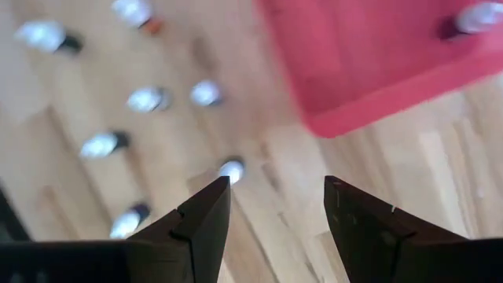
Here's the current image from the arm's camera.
Operator: Tell me the horizontal and vertical moves to align the end effector with the shallow red plastic tray at pixel [371, 62]. Measure in millimeters. A rough figure will do. Answer in JSON. Positive means right and down.
Robot: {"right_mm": 91, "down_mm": -44}
